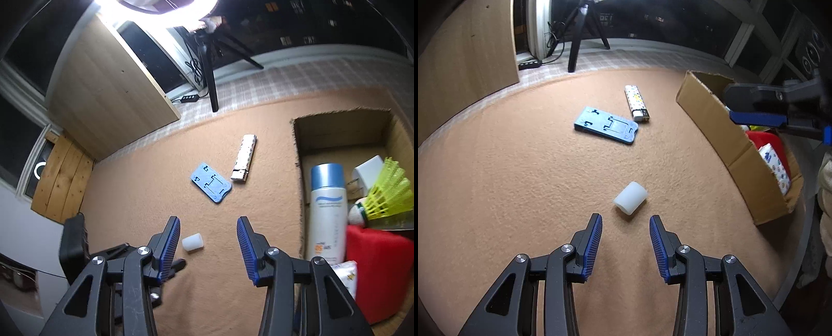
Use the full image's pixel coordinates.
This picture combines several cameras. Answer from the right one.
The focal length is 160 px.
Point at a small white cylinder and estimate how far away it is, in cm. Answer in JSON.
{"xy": [631, 197], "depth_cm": 14.7}
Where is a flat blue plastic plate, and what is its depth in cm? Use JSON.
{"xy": [606, 125], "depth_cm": 19.2}
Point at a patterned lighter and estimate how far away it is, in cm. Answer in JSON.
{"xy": [637, 103], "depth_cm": 21.9}
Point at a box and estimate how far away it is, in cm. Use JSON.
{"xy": [710, 121], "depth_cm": 20.1}
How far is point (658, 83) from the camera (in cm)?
27.7
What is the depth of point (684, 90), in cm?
22.5
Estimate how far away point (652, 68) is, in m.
0.313
